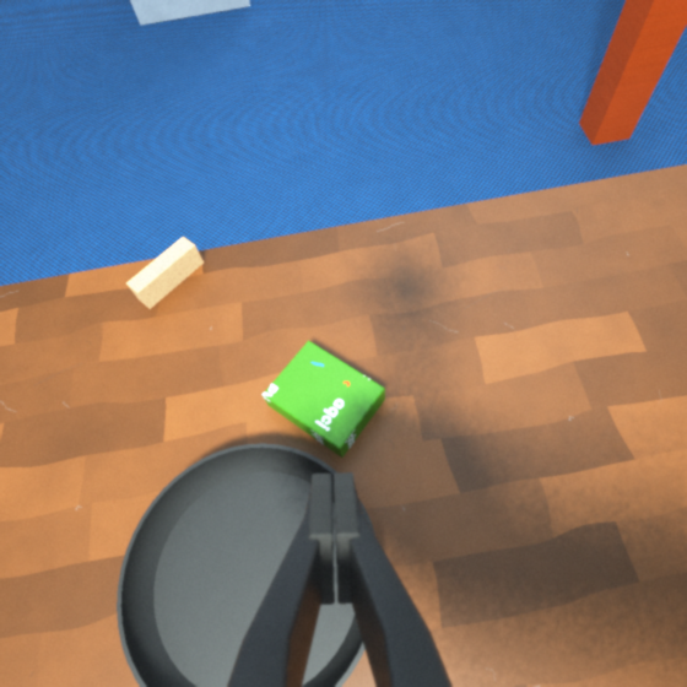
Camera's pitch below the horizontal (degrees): 61 deg
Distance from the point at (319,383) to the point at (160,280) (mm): 151 mm
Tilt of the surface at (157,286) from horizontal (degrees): 89 deg
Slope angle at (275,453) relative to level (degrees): 69 deg
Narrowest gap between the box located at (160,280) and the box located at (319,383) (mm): 124 mm
